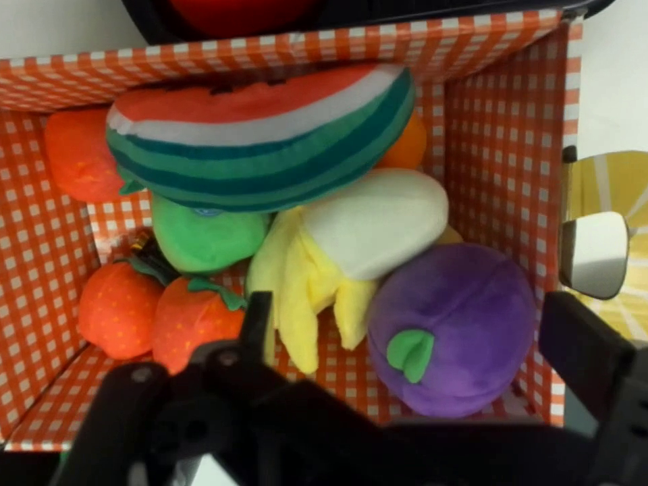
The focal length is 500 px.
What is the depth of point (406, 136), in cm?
22.8
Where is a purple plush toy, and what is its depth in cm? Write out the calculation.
Position in the image: (452, 306)
Edge pixels: (396, 394), (509, 259)
Size in the image = sqrt((509 - 396)^2 + (394 - 259)^2) = 176 px
Actual size ≈ 7.5 cm
Depth = focal length * actual size / size in the image = 500 * 7.5 / 176 = 21.3 cm
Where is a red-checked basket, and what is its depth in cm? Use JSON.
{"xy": [26, 240], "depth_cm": 25.8}
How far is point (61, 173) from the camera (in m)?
0.25
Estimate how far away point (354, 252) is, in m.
0.21
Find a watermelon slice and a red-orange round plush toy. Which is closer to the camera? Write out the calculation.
Watermelon slice: pixel (248, 149), depth ≈ 18.0 cm
Red-orange round plush toy: pixel (80, 157), depth ≈ 24.2 cm
Comparison: 18.0 < 24.2
Closer to the camera: watermelon slice
